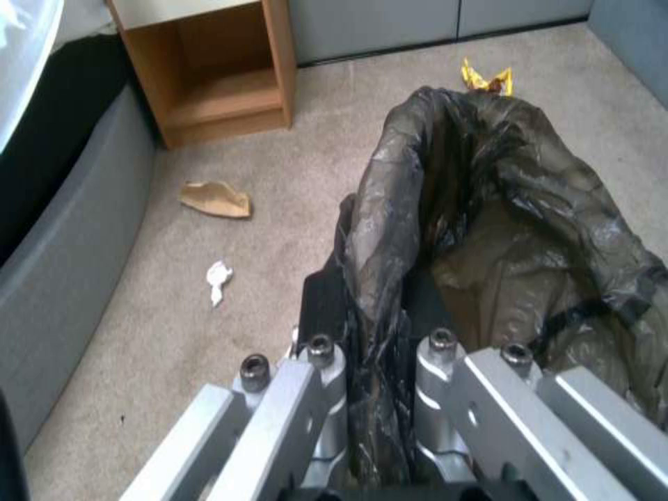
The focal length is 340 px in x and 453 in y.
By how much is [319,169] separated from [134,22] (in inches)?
21.17

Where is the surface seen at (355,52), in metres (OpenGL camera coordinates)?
(0.087, 0.559, -1.250)

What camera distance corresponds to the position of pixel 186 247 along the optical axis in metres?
0.824

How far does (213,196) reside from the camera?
86.6 centimetres

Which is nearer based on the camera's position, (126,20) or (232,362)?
(232,362)

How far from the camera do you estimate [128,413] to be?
24.56 inches

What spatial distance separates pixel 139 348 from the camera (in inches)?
27.36

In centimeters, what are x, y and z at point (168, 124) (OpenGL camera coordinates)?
(-50.0, 30.2, -104.4)

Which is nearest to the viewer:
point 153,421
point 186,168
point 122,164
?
point 153,421

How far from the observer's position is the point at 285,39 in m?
1.031

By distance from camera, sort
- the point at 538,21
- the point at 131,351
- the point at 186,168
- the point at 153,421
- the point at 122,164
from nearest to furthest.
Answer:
the point at 153,421, the point at 131,351, the point at 122,164, the point at 186,168, the point at 538,21

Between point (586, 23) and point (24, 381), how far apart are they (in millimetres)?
1662

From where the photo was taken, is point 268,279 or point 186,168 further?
point 186,168

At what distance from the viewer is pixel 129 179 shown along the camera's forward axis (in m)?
0.863

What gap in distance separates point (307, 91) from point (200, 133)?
363mm

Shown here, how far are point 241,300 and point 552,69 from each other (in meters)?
1.030

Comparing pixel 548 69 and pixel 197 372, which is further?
pixel 548 69

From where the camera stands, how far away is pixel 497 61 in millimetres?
1096

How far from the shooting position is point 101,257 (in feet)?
2.468

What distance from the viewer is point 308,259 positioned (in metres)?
0.747

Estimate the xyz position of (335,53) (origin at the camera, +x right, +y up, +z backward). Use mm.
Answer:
(10, 557, -1254)

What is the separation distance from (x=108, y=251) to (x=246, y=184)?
13.51 inches

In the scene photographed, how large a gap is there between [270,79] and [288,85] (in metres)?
0.093
